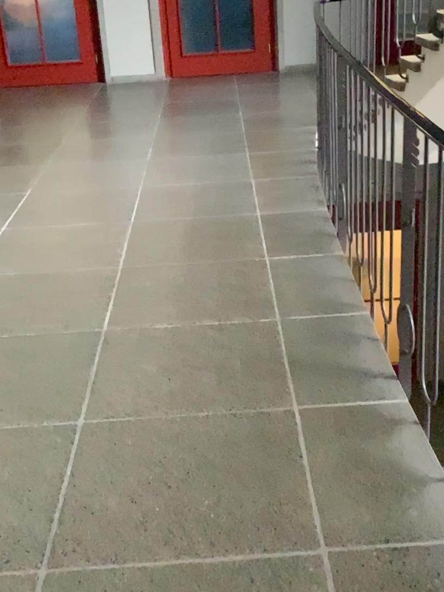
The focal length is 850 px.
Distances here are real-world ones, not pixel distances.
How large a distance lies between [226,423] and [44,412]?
60 centimetres

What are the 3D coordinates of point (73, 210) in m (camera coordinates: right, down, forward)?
(-0.84, -0.48, 4.80)

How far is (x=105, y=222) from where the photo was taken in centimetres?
458

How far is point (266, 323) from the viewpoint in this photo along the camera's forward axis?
3356 mm

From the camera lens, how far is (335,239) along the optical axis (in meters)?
4.09

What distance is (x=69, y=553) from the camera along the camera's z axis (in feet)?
7.16

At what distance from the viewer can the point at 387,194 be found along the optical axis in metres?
2.95

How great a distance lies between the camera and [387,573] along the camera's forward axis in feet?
6.70

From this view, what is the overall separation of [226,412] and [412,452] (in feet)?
1.99

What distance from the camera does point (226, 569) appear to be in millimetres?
2096

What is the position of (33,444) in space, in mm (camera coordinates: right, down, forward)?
(-576, 452, 2642)

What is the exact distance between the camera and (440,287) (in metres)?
2.36

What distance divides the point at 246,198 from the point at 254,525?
2.84 meters

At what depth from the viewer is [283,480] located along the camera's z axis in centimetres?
242

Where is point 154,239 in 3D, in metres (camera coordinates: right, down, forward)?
(-0.34, -0.29, 4.31)
